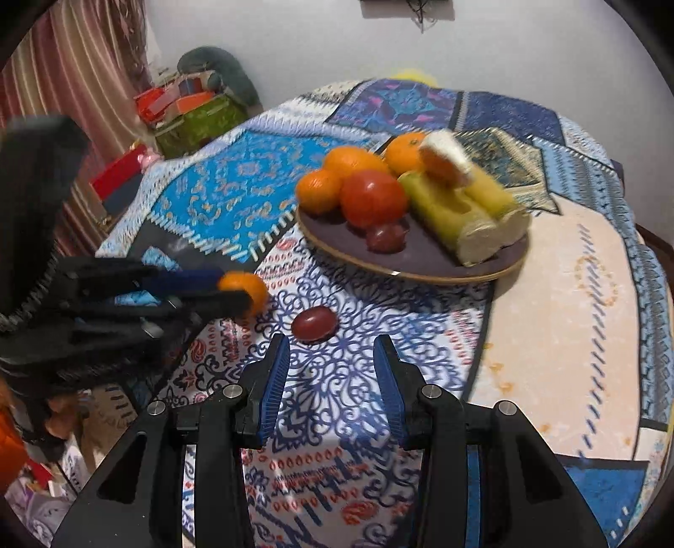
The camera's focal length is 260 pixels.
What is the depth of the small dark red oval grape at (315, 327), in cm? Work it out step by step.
Physical size ≈ 2.2 cm
Opposite edges: (308, 309), (322, 342)
Size in the image = √((322 - 308)² + (342 - 309)²) = 36 px
Depth = focal length · physical size / size in the image = 260 · 2.2 / 36 = 15.9 cm
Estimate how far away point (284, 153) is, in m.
0.334
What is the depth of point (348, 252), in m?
0.172
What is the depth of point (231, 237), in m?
0.220
